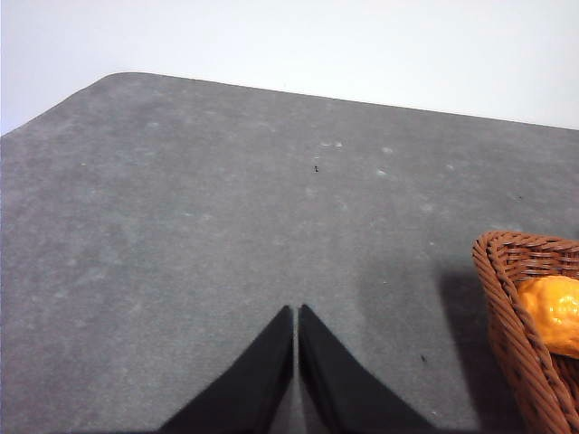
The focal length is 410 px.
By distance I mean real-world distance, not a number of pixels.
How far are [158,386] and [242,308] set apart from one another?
75 millimetres

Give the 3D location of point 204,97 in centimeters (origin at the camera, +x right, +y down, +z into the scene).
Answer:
(-15.5, -19.1, 65.8)

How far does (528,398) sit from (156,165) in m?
0.391

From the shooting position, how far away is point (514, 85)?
2.329 ft

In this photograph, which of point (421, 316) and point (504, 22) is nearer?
point (421, 316)

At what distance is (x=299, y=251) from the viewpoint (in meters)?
0.350

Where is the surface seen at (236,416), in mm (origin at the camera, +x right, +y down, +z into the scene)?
(-11, 35, 71)

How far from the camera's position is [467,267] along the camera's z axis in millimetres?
361

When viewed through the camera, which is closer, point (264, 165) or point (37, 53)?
point (264, 165)

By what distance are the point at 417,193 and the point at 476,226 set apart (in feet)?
0.245

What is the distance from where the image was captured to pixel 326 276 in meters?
0.329

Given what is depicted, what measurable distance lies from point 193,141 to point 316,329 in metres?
0.441

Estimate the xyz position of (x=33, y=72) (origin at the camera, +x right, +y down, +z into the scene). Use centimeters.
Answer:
(-47.1, -25.4, 72.6)

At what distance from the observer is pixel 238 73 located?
71.5 cm

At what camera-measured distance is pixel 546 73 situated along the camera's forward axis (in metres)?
0.696

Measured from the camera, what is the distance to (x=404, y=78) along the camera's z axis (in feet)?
2.328

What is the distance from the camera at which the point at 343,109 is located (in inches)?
27.11

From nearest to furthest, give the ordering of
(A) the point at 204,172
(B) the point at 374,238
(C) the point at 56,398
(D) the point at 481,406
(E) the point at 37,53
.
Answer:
(C) the point at 56,398
(D) the point at 481,406
(B) the point at 374,238
(A) the point at 204,172
(E) the point at 37,53

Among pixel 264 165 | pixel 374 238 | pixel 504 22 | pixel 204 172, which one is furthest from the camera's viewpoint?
pixel 504 22

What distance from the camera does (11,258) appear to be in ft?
0.988

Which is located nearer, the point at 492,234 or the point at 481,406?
the point at 481,406

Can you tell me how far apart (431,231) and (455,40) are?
0.422 meters

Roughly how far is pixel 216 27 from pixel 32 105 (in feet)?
1.256
